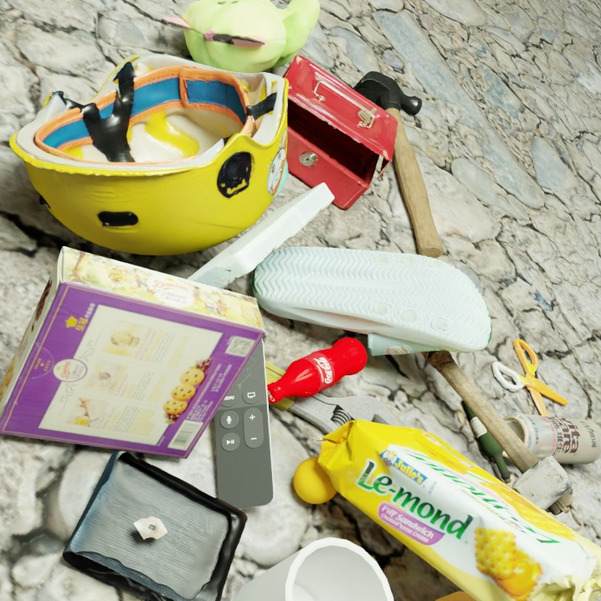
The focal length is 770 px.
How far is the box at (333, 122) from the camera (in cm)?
92.6
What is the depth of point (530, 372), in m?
0.95
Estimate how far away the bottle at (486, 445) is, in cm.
84.3
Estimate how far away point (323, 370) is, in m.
0.69
